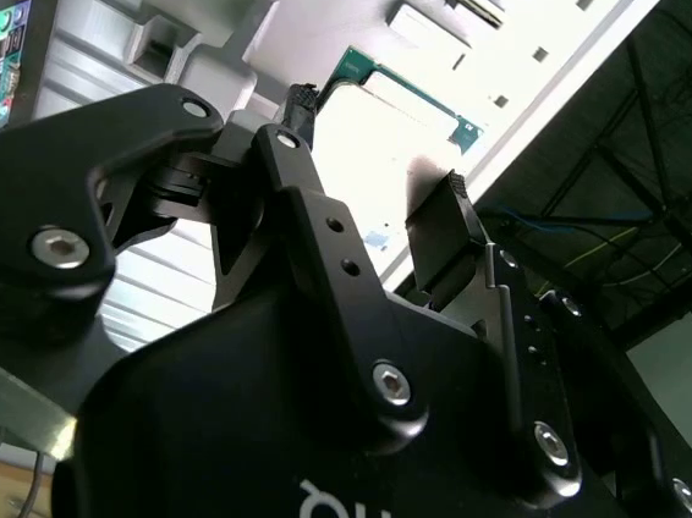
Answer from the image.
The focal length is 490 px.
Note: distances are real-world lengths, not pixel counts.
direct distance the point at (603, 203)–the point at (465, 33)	124.0 centimetres.
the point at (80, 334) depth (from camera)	6.6 centimetres.
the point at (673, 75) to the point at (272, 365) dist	142.7 centimetres.
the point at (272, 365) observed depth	7.1 centimetres.
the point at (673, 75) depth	115.9 centimetres.
